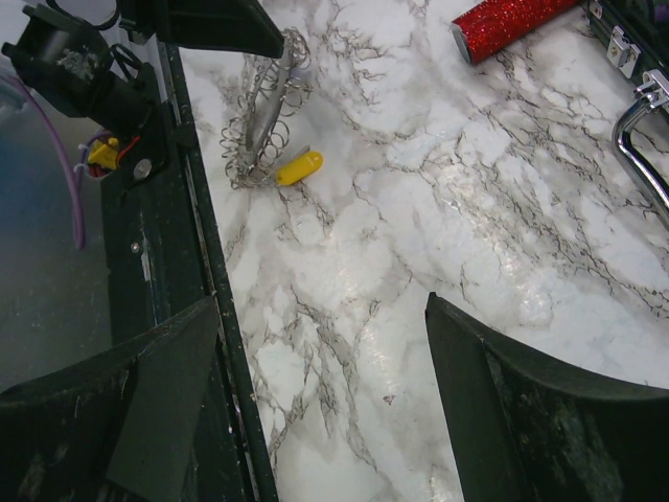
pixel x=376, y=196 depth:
35.1cm
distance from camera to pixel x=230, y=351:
36.7cm
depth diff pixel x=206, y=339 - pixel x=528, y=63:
-19.4cm
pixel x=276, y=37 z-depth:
29.9cm
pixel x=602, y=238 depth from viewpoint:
26.8cm
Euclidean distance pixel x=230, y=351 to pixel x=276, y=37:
26.1cm
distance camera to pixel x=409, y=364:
29.5cm
